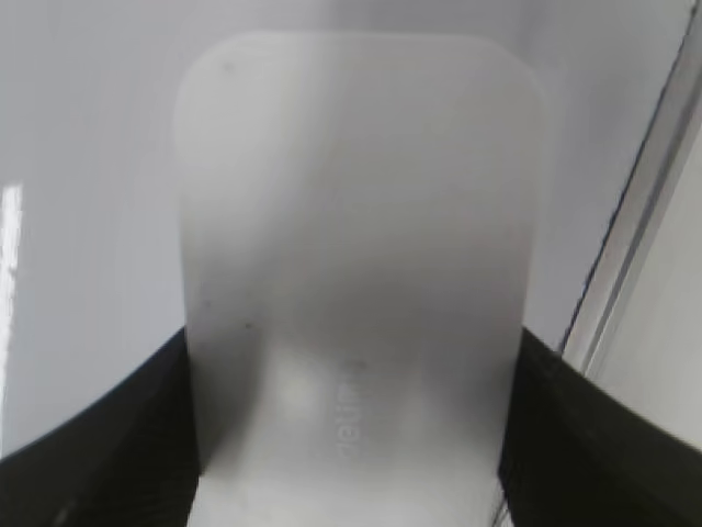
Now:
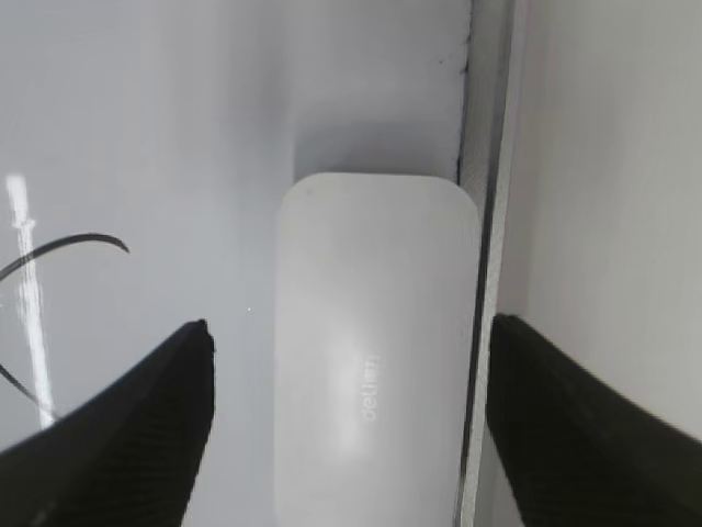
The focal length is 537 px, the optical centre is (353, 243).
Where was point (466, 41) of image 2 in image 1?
out of view
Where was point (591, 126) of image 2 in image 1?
out of view
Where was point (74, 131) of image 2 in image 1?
out of view
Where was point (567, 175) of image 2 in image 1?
out of view
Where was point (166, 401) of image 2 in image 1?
on the gripper
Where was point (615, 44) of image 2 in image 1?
out of view
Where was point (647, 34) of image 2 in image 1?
out of view
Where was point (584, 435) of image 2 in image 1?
on the gripper
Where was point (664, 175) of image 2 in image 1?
out of view
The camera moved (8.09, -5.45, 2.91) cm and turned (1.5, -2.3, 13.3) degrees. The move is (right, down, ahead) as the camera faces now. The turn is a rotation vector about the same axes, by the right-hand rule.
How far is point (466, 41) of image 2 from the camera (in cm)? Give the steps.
Same point in image 1: out of view, so can't triangulate
Depth by eye ≈ 17.8 cm
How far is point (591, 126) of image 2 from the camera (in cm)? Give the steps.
Same point in image 1: out of view, so can't triangulate
Depth by eye ≈ 18.7 cm
